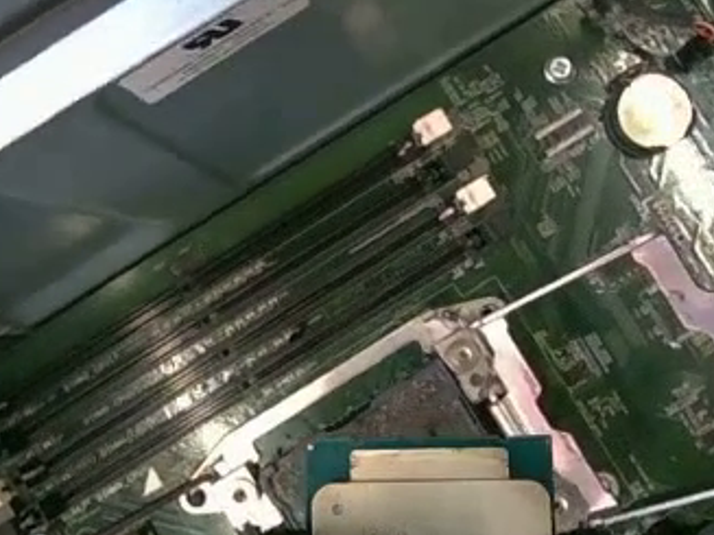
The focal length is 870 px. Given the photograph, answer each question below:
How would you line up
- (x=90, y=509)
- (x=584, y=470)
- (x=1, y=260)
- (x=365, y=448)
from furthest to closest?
(x=90, y=509) → (x=584, y=470) → (x=1, y=260) → (x=365, y=448)

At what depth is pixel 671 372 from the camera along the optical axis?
0.233 meters

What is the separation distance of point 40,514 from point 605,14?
20.2cm

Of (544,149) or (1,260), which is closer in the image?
(1,260)

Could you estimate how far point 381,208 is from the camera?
23.3 centimetres

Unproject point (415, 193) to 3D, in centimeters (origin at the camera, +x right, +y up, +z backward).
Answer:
(1.6, 2.0, -23.1)

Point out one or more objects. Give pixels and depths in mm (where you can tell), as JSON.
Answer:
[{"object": "thin locking lever", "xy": [680, 501], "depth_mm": 232}, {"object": "cpu cover", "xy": [699, 302]}]

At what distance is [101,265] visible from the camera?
23.2cm

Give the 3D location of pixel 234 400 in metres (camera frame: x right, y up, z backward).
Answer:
(-0.033, -0.036, -0.238)

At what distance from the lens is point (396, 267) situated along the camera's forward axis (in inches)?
9.28

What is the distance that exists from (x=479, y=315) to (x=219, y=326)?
0.070m

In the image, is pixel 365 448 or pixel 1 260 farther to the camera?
pixel 1 260

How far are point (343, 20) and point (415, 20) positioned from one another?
1.27 inches

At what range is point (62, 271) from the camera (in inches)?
8.80

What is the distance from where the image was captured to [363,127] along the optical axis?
23.7 cm

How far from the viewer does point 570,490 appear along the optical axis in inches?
8.85

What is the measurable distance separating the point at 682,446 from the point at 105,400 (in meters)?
0.157

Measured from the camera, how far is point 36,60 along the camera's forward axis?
0.091 metres
